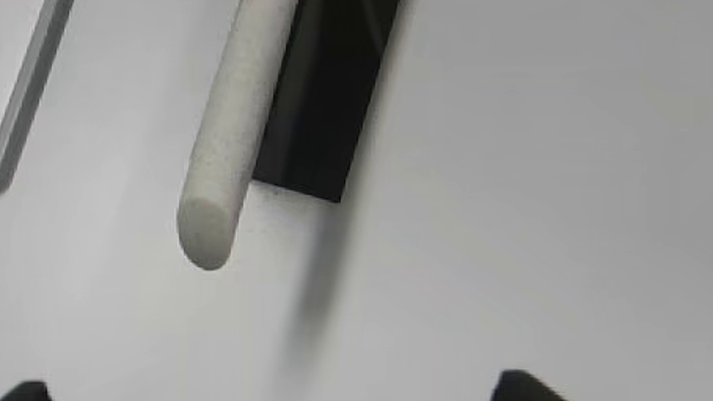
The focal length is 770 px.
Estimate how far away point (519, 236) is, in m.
0.383
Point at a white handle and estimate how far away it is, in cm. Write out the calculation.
Location: (231, 134)
Edge pixels: (212, 88), (271, 104)
Span in pixels = sqrt((271 - 212)^2 + (104 - 88)^2) = 61 px
Physical span: about 2.0 cm
Distance from the camera = focal length * physical span / span in pixels = 770 * 2.0 / 61 = 25.2 cm
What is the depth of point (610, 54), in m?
0.393
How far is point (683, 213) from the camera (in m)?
0.383
